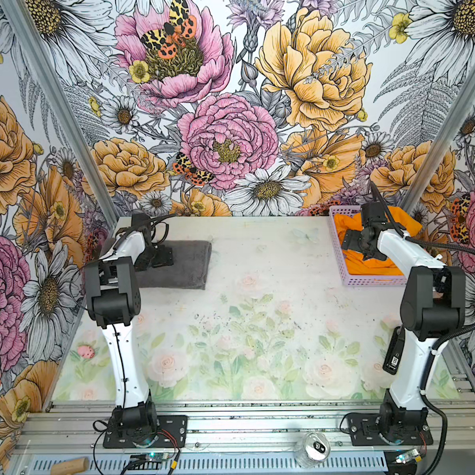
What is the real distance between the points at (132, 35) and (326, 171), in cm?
72.9
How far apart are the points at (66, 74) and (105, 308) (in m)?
0.695
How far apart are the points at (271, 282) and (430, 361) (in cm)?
54.0
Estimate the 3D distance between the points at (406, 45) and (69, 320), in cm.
127.0
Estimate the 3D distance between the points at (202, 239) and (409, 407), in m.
0.836
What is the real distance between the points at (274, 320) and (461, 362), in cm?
58.0
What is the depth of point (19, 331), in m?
0.753
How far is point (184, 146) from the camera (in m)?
1.028
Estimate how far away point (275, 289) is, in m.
1.045
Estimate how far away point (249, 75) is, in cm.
86.2
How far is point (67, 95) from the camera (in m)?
0.891
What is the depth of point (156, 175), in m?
1.117
